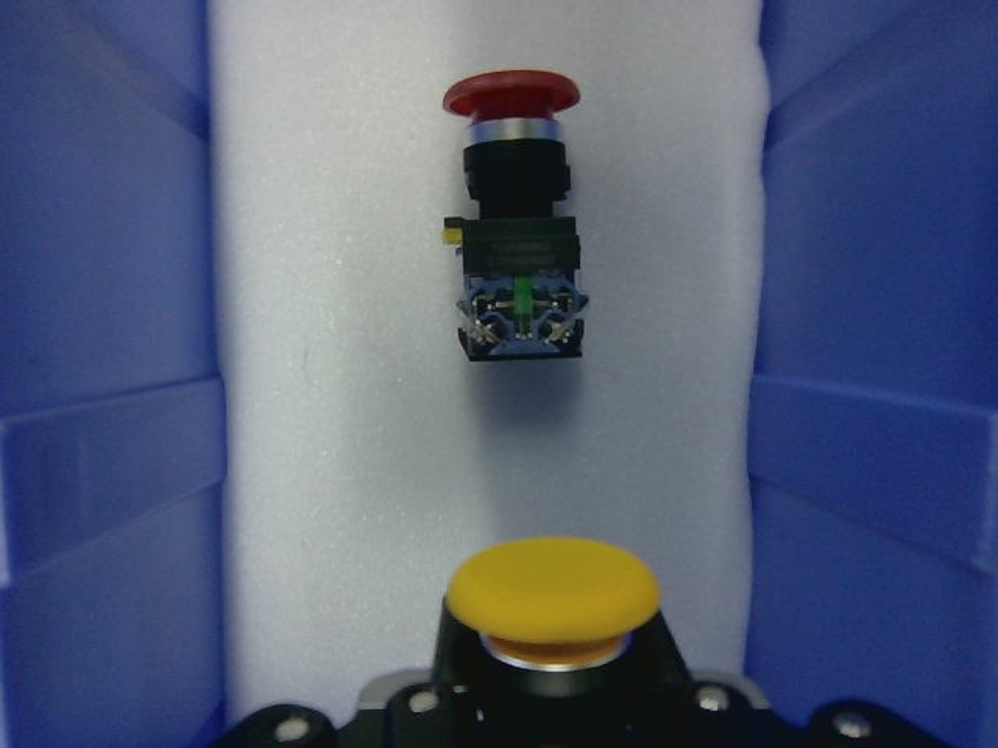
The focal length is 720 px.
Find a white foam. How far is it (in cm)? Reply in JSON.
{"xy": [390, 455], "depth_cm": 23.2}
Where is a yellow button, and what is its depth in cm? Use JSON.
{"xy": [538, 591], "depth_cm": 13.0}
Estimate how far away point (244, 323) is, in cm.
22.7
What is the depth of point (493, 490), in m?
0.233
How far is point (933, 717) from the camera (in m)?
0.152
